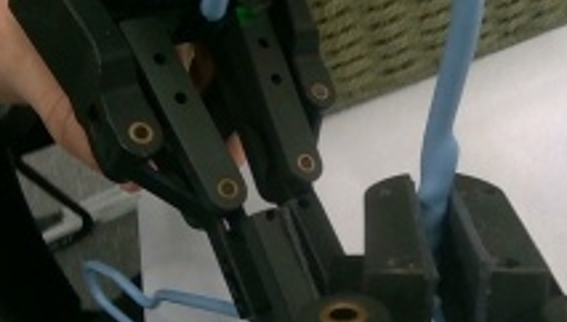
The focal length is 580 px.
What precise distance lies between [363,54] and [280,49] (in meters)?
0.175

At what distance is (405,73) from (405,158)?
58 millimetres

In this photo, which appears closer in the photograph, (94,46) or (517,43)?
(94,46)

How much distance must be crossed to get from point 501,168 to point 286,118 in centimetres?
16.8

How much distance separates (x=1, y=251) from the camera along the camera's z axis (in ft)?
1.523

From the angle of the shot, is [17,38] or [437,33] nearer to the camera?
[17,38]

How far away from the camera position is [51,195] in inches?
55.24

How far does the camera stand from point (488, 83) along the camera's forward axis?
0.326 meters

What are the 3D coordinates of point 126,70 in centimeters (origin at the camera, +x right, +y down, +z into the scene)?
(-3.4, -2.0, 13.8)

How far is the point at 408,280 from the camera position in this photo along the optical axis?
74 millimetres

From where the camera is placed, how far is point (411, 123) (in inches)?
12.78

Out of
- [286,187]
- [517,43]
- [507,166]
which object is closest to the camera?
[286,187]

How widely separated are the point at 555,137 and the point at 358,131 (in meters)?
0.109

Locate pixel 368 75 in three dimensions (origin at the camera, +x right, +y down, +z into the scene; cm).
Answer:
(5.0, -4.9, 33.7)

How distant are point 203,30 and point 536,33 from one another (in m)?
0.250

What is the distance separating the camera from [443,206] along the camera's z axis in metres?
0.095

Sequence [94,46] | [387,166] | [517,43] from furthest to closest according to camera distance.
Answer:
1. [517,43]
2. [387,166]
3. [94,46]

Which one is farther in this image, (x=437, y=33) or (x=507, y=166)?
(x=437, y=33)

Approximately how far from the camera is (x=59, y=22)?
0.140 metres

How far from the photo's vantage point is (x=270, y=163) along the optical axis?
159mm

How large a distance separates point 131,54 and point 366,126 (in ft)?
0.699

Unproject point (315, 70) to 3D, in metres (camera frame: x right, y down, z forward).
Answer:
(0.010, -0.025, 0.166)

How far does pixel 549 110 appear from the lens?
0.297 metres
